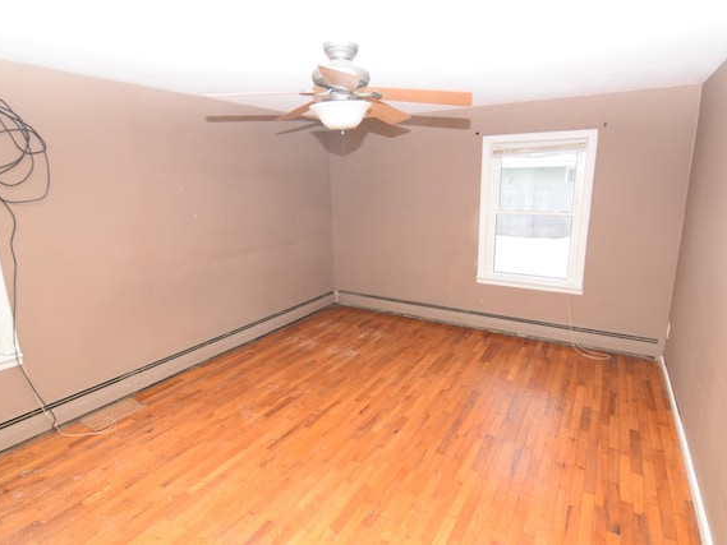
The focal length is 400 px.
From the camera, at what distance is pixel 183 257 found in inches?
139

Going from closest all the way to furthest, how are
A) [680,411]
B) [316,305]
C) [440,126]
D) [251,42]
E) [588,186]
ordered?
[251,42] → [680,411] → [588,186] → [440,126] → [316,305]

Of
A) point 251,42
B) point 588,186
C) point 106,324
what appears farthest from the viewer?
point 588,186

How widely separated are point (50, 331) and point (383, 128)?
3.58 meters

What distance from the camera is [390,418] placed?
285 centimetres

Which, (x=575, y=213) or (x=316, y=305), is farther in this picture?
(x=316, y=305)

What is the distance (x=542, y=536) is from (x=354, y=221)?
12.6 ft

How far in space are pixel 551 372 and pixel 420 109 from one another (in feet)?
9.00

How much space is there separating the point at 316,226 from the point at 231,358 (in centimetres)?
188

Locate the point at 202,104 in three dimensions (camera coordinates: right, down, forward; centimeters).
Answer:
(-138, -145, 352)

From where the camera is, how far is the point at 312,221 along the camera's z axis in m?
4.89

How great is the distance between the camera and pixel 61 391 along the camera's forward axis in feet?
9.38

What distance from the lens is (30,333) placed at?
2.68 m

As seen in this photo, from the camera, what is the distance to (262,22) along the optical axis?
1.91m

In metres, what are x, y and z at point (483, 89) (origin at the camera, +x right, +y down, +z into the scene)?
(0.99, -1.49, 3.24)

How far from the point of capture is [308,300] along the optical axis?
4.98 meters

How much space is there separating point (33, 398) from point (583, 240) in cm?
450

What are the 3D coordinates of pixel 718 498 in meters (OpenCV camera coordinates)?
(1.60, 1.02, 1.73)

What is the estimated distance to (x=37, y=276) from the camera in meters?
2.68

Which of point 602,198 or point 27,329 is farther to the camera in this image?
point 602,198

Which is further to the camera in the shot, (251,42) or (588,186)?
(588,186)

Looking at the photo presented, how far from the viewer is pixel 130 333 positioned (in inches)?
126

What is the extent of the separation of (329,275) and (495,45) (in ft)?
11.7
